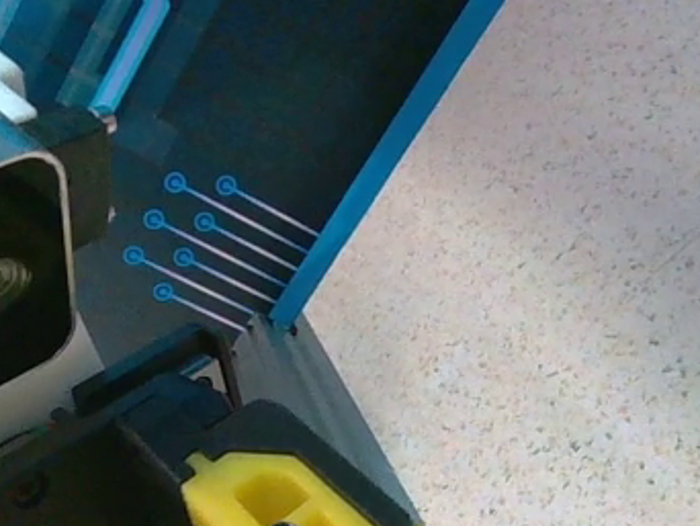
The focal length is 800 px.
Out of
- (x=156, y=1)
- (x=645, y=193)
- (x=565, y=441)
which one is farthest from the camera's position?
(x=156, y=1)

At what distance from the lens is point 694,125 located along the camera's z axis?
0.40 metres

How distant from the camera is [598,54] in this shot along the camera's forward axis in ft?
1.59

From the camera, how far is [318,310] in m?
0.63

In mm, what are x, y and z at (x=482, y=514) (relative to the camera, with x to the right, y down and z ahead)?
(63, 122, 387)

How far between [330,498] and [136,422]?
4.0 centimetres

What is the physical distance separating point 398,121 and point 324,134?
0.06 m

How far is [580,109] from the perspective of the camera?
47.4 centimetres

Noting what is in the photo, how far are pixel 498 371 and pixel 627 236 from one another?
9.3 cm

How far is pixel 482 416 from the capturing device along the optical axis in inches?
16.55

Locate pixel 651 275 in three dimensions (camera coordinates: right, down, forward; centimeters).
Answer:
(13.5, 0.6, 37.4)

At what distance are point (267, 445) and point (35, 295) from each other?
0.157 ft

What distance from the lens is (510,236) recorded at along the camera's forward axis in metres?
0.47

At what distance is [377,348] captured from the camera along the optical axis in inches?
20.96

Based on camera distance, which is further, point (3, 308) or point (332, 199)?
point (332, 199)

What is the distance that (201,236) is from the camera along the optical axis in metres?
0.69

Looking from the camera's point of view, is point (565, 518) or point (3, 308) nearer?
point (3, 308)

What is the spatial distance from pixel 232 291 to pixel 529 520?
409 millimetres

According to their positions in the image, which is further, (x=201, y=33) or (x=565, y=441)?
(x=201, y=33)

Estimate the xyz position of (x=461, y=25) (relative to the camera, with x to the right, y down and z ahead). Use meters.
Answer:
(0.089, -0.191, 0.673)

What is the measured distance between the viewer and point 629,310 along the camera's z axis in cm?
37.4

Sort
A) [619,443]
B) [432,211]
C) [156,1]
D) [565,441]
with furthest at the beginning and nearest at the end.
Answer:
1. [156,1]
2. [432,211]
3. [565,441]
4. [619,443]
